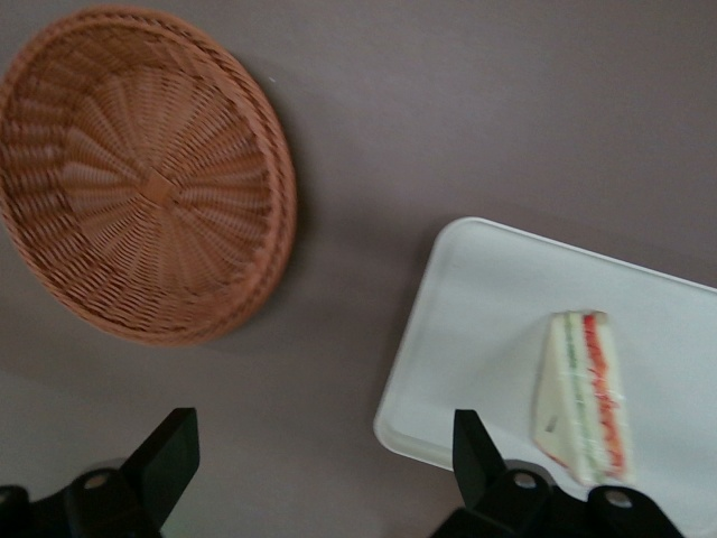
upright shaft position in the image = not in frame
